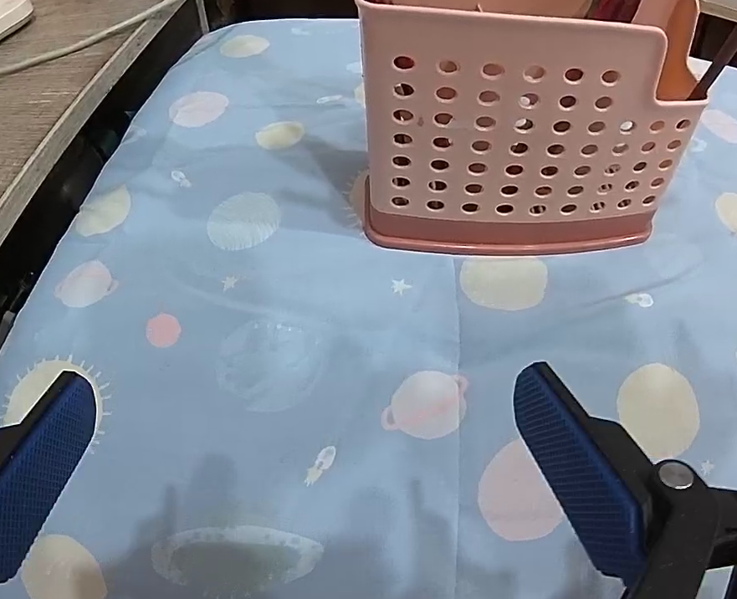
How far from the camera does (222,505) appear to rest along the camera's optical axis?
8.50 inches

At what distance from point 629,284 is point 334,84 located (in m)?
0.27

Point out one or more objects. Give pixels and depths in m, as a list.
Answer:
- pink perforated plastic utensil holder (517,129): 0.222 m

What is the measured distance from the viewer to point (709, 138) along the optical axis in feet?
1.15

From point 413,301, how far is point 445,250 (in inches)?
1.49

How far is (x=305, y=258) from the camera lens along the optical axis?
0.29m

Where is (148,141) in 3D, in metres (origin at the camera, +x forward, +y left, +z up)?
(0.348, 0.165, 0.116)

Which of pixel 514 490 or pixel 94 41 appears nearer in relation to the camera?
pixel 514 490

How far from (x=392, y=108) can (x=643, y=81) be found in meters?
0.12

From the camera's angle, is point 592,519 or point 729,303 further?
point 729,303

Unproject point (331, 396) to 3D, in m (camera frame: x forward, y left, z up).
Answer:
(0.247, 0.017, -0.047)

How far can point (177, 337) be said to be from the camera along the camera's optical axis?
0.26m

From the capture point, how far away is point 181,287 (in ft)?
0.92

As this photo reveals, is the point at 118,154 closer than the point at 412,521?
No

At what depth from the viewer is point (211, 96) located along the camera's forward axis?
14.93 inches

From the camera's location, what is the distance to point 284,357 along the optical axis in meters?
0.26

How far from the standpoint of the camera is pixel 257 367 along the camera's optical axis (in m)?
0.25

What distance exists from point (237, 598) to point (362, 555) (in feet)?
0.19
